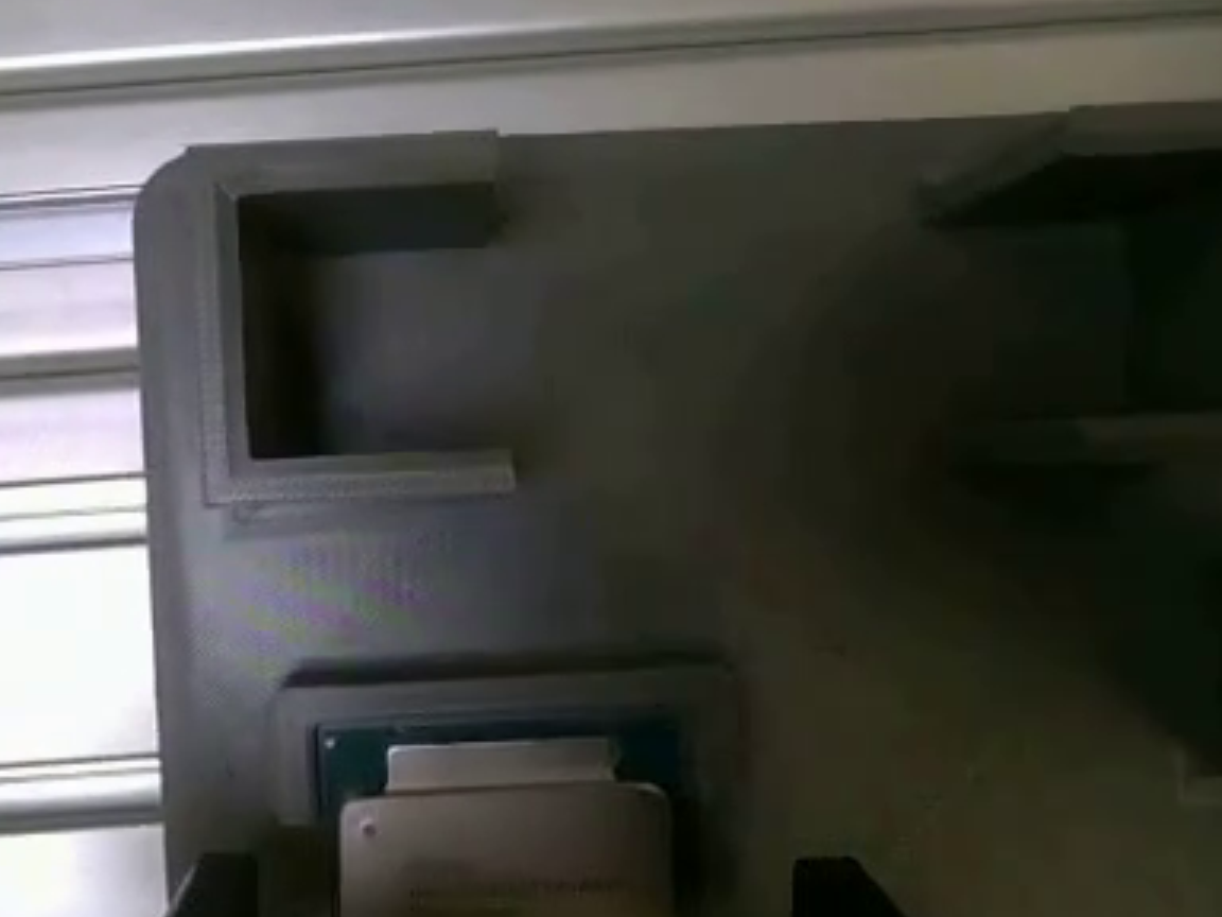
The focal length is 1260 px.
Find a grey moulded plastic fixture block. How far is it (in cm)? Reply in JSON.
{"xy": [1191, 246], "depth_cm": 15.3}
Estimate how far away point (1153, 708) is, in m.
0.168
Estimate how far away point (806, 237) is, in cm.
16.8
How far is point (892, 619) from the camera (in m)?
0.168
